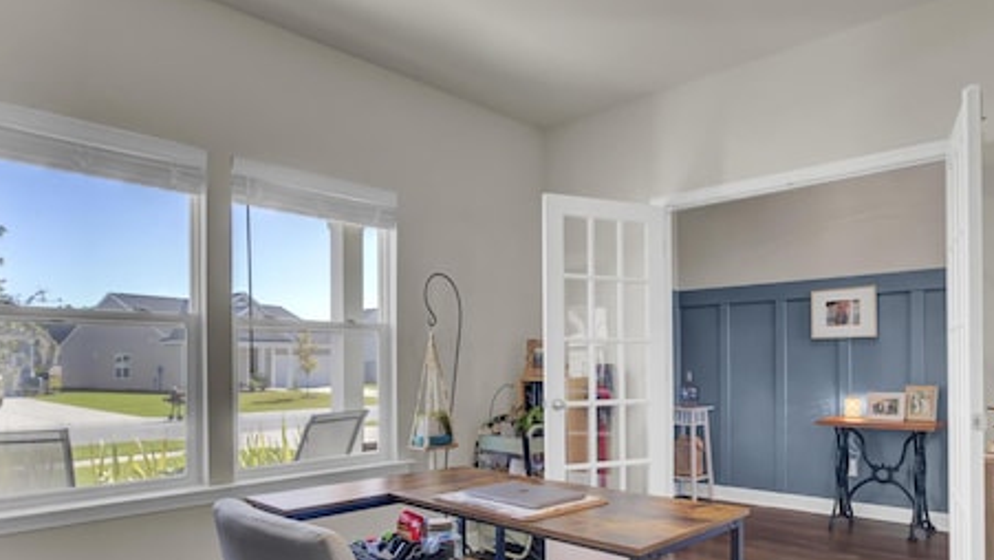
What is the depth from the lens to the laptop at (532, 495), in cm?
193.7
